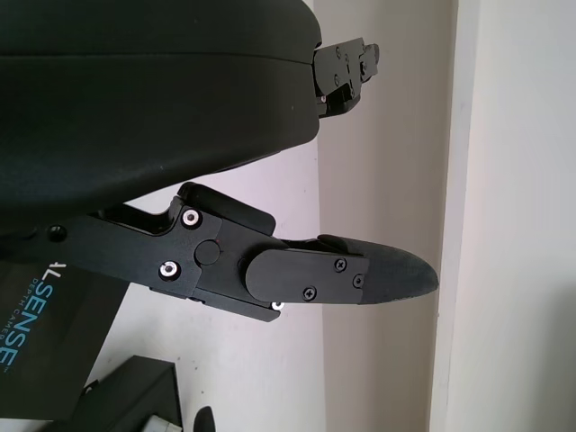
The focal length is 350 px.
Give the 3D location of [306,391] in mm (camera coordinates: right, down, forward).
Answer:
(26, 252, 498)

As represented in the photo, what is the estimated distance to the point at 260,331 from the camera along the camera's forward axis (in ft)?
1.220

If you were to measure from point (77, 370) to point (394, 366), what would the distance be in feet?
1.596

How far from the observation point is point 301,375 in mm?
481

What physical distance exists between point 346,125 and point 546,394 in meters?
0.477

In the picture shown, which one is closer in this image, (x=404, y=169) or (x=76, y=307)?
(x=76, y=307)

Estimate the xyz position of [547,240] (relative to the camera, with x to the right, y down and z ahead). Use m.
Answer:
(0.335, 0.036, 0.452)

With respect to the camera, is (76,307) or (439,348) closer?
(76,307)

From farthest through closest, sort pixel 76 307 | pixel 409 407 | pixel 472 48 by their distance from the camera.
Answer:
pixel 409 407, pixel 472 48, pixel 76 307

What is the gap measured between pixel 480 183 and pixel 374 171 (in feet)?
0.447

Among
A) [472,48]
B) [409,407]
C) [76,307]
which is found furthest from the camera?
[409,407]

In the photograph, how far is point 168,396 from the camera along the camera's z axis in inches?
8.12

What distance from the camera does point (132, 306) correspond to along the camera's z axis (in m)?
0.221

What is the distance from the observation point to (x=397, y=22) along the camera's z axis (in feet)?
1.402

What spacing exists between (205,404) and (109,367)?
0.375 ft

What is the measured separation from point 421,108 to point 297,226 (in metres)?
0.214

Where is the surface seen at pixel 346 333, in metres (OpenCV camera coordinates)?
(0.092, 0.189, 0.552)

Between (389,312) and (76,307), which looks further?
(389,312)

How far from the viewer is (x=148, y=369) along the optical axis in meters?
0.207

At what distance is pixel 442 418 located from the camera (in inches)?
19.65

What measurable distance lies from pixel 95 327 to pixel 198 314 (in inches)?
4.96

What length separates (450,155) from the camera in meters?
0.420

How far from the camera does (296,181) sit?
449 mm
